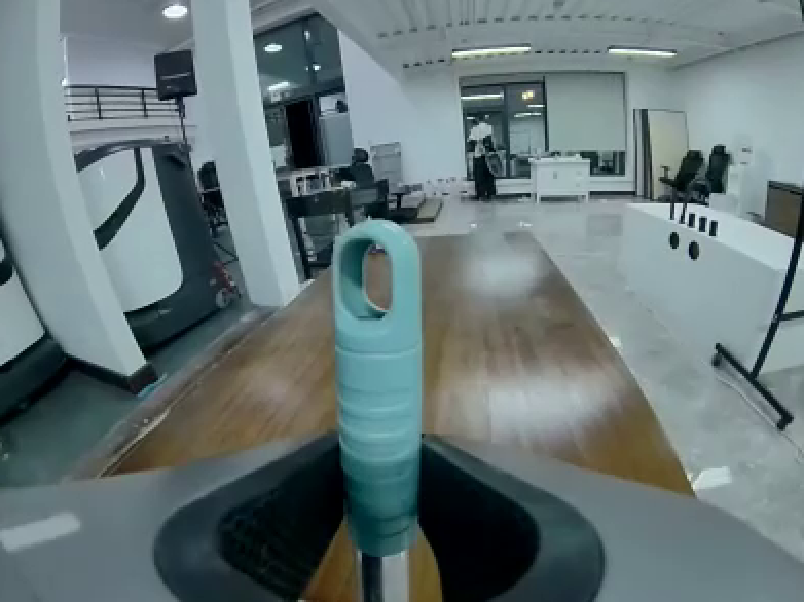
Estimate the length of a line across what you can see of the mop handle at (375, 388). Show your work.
Physical span ≈ 2.5 cm
Edges: (338, 388), (420, 388)
Span in pixels = 420 - 338 = 82 px
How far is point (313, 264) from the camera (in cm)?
233.8
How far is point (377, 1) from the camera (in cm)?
284.6
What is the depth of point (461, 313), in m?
0.545
